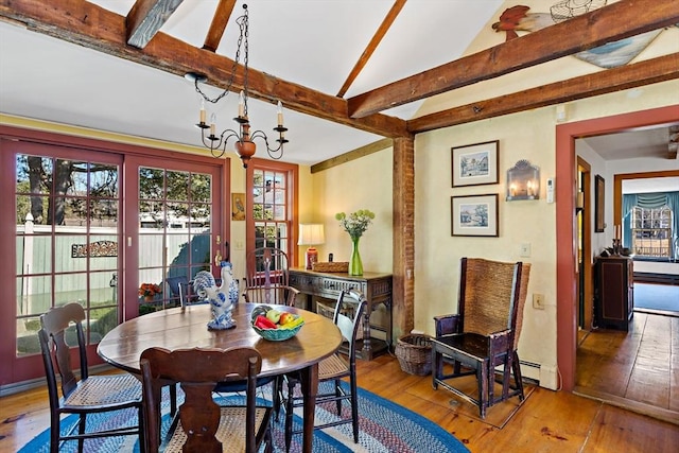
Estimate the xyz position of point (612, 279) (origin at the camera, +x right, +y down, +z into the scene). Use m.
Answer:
(3.59, 0.70, 4.79)

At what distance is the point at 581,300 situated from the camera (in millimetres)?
4648

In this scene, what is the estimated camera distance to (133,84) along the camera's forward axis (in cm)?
269

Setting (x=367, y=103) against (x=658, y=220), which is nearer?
(x=367, y=103)

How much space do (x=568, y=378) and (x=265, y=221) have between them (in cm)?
355

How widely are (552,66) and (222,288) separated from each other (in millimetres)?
3009

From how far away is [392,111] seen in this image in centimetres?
367

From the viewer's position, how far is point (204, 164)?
4.12 metres

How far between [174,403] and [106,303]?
5.01 feet

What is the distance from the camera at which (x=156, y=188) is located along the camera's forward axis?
3.78 meters

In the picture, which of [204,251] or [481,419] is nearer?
[481,419]

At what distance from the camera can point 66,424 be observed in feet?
8.32

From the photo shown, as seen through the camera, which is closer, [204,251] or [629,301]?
[204,251]

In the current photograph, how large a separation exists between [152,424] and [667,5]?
117 inches

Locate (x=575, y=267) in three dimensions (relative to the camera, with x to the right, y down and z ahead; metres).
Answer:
(1.96, 0.34, 3.03)

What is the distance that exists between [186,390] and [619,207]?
7.86 m

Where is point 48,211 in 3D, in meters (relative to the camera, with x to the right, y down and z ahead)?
(-2.56, -0.13, 3.21)

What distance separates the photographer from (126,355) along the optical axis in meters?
1.69

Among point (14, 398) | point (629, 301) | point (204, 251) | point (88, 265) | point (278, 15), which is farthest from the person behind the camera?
point (629, 301)

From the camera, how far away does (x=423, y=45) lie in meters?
3.09

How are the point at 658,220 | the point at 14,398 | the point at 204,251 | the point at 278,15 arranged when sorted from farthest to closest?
the point at 658,220 > the point at 204,251 > the point at 14,398 > the point at 278,15

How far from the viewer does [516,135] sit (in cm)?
329

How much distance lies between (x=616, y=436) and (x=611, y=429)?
0.31ft
